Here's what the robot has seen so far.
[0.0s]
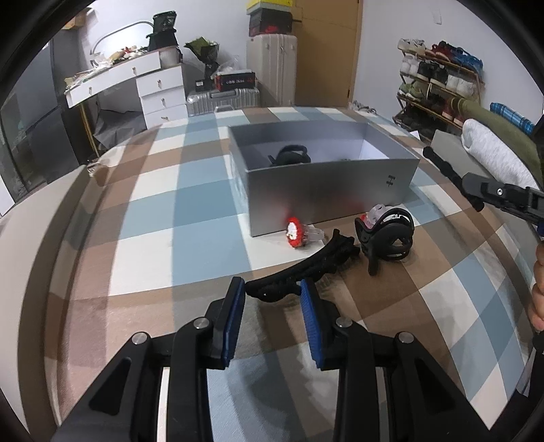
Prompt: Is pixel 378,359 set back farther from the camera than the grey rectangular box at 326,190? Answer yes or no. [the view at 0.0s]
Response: no

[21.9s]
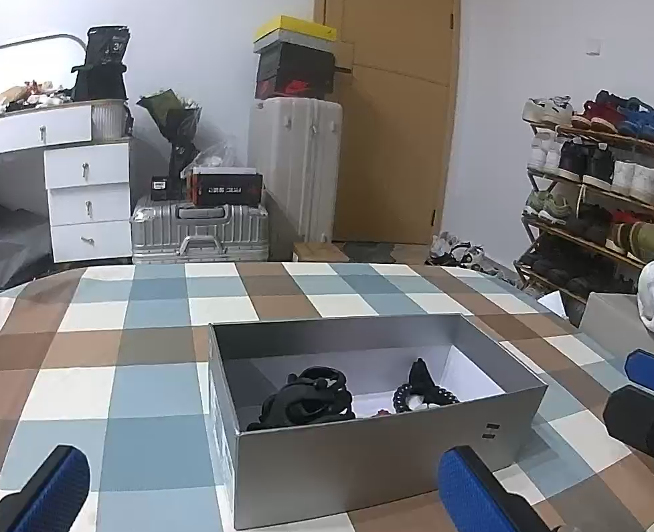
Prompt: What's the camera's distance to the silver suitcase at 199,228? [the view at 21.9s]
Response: about 132.9 centimeters

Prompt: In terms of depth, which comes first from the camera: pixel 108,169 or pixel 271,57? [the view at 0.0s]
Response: pixel 108,169

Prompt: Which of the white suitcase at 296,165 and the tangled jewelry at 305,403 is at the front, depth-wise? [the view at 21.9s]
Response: the tangled jewelry

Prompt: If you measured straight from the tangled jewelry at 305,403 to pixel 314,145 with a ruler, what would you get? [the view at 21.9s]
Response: about 148.9 centimeters

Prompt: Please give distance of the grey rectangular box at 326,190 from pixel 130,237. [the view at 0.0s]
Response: about 18.9 centimeters

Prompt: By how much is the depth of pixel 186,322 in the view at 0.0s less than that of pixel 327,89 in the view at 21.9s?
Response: 157.2 centimeters

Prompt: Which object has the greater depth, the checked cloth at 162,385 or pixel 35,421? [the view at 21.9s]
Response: the checked cloth at 162,385

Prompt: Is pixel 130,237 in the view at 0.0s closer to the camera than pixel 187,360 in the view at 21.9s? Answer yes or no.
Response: yes

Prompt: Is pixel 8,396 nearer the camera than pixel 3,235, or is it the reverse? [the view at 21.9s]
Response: pixel 8,396

